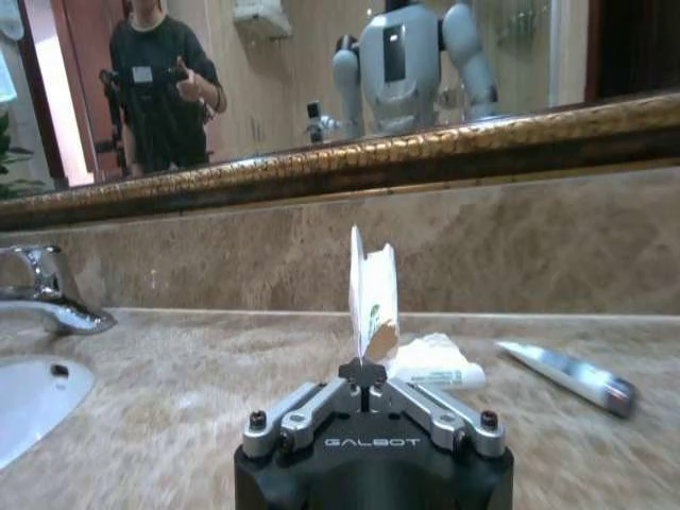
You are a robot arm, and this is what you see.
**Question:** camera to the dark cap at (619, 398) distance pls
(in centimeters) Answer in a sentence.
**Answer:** The range from the camera to the dark cap at (619, 398) is 26.4cm.

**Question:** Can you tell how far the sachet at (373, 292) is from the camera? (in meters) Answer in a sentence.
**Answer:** The range from the camera to the sachet at (373, 292) is 0.258m.

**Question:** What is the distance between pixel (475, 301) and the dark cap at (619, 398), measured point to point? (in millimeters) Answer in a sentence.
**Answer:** The distance of pixel (475, 301) from the dark cap at (619, 398) is about 182mm.

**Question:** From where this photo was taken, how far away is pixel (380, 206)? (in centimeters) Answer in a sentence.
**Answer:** Pixel (380, 206) lies at roughly 45.3cm from the camera.

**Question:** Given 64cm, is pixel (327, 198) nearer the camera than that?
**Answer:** yes

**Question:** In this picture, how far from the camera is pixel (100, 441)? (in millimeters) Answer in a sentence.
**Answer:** Relative to the camera, pixel (100, 441) sits at a depth of 332mm.

